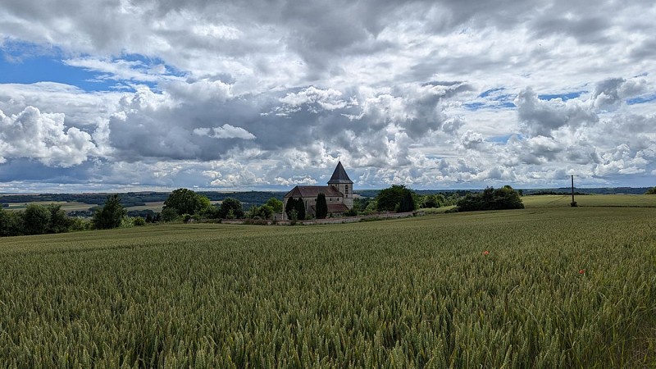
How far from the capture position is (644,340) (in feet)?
14.1

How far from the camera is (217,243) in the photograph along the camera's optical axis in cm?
1794

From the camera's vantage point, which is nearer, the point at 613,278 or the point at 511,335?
the point at 511,335

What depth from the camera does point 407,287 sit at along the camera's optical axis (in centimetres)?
607

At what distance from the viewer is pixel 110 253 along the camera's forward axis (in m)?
14.4

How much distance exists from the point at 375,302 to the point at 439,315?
105 centimetres

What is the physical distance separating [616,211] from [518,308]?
210ft

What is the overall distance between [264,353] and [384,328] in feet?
4.09

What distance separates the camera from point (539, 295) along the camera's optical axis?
17.0 feet

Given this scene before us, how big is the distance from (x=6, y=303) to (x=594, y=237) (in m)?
17.8

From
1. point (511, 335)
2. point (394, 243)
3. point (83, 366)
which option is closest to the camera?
point (83, 366)

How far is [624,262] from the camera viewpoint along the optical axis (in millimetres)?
8188

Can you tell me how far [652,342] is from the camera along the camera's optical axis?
404cm

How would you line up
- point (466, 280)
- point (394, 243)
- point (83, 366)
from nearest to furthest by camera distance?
point (83, 366), point (466, 280), point (394, 243)

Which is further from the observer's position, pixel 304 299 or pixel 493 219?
pixel 493 219

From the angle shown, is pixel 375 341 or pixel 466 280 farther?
pixel 466 280

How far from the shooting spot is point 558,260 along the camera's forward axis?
8797mm

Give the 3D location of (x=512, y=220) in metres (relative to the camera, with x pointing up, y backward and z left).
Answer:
(-3.46, -36.94, -17.54)

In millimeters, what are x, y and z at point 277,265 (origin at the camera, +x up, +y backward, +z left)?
(-2071, -9984, 1293)

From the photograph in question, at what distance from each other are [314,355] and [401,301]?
2347 millimetres

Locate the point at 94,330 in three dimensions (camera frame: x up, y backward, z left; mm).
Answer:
(-1536, -4086, 2448)

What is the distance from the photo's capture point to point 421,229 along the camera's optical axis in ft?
85.2

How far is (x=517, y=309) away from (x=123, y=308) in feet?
17.2
